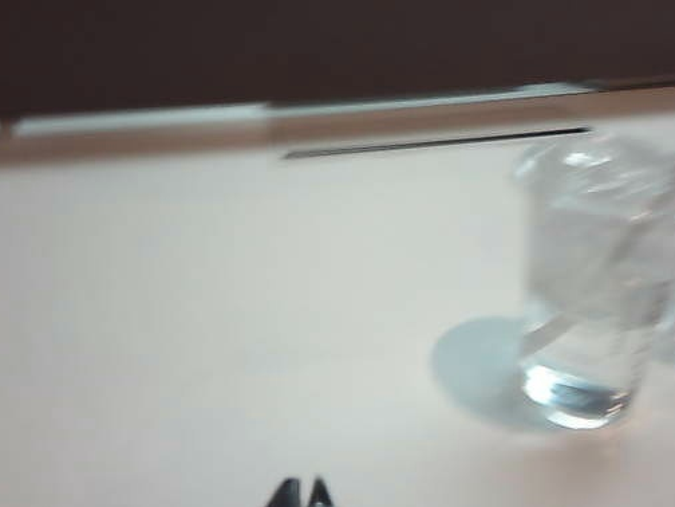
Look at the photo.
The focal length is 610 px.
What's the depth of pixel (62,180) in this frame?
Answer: It's roughly 64.8 centimeters from the lens.
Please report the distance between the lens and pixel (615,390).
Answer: Its depth is about 33.1 centimeters.
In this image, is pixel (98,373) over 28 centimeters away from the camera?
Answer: yes
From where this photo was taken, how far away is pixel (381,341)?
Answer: Depth: 41.6 centimeters.
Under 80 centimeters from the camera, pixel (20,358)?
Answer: yes
